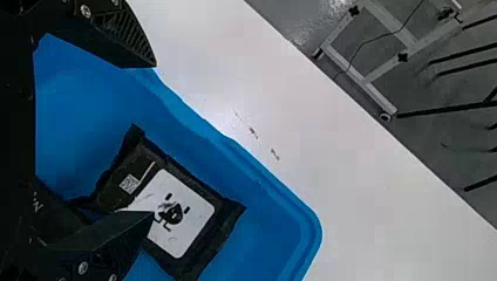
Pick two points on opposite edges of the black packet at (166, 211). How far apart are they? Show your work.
True size ≈ 12.6 cm
Edges: (109, 168), (219, 251)
Apparent size = √((219 − 109)² + (251 − 168)²) = 138 px
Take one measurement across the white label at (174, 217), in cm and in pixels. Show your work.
True size ≈ 6.5 cm
Edges: (140, 192), (198, 235)
Apparent size = √((198 − 140)² + (235 − 192)²) = 72 px
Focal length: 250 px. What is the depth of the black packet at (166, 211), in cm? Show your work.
Depth = focal length × true size / apparent size = 250 × 12.6 / 138 = 22.8 cm
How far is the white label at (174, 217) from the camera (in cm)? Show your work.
Depth = focal length × true size / apparent size = 250 × 6.5 / 72 = 22.6 cm
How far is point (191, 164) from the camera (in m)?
0.270
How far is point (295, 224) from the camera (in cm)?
22.7
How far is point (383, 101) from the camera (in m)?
1.265
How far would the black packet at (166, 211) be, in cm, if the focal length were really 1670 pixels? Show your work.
Depth = focal length × true size / apparent size = 1670 × 12.6 / 138 = 152.5 cm
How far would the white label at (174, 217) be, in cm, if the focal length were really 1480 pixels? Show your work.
Depth = focal length × true size / apparent size = 1480 × 6.5 / 72 = 133.6 cm
